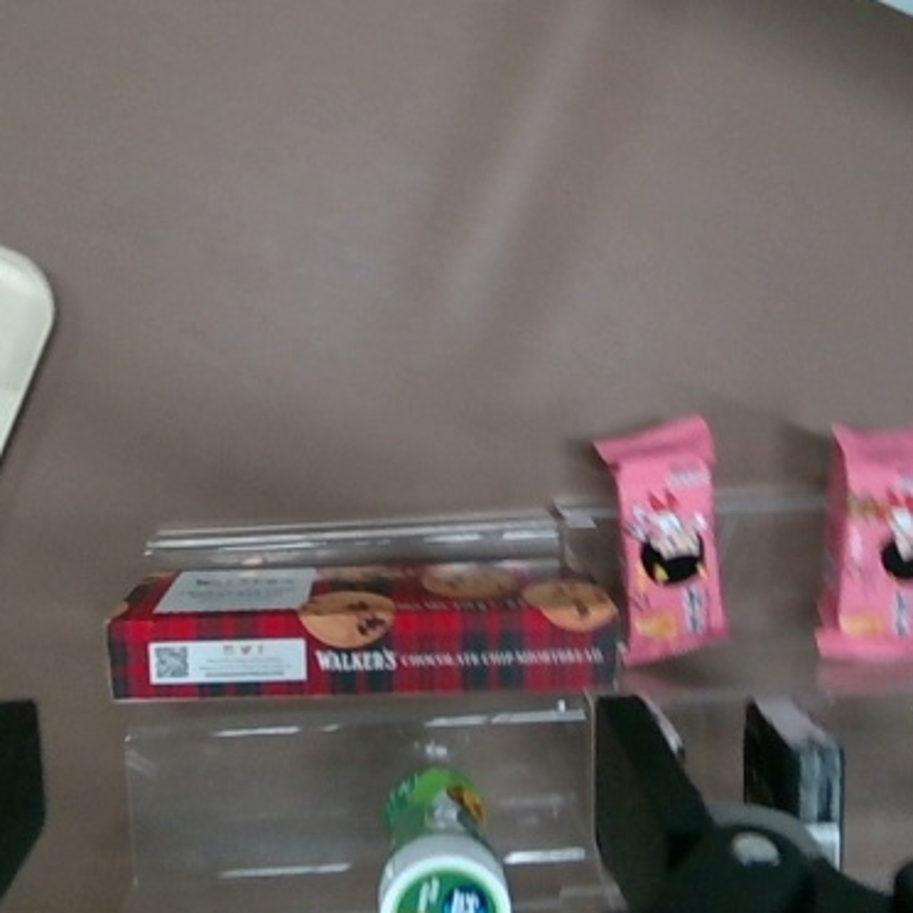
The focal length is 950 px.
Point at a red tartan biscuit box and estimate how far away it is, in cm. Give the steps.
Pixel: (389, 627)
Edge pixels: (108, 636), (616, 623)
Span in the image = √((616 - 108)² + (636 - 623)²) = 508 px
Actual span ≈ 23.6 cm
Distance = focal length · actual span / span in the image = 950 · 23.6 / 508 = 44.1 cm
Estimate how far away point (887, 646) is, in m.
0.491
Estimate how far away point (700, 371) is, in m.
0.550
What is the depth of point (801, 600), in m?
0.553
